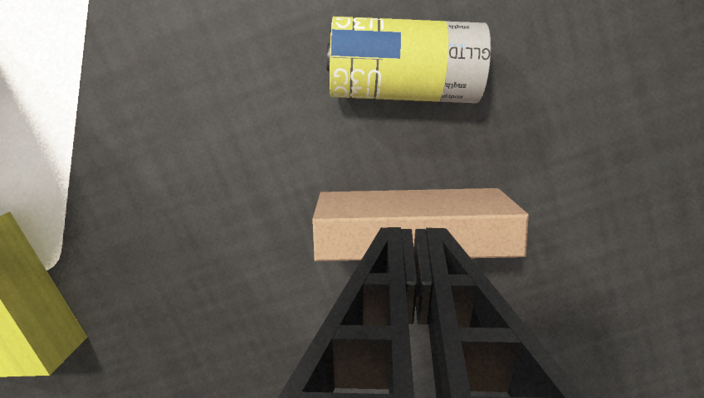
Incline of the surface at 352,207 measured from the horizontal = 90°
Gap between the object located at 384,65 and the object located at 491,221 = 3.3 cm
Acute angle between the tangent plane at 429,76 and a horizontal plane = 22°
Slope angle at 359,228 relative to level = 0°
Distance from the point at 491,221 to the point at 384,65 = 5.9 cm
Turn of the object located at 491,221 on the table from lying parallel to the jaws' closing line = 2°
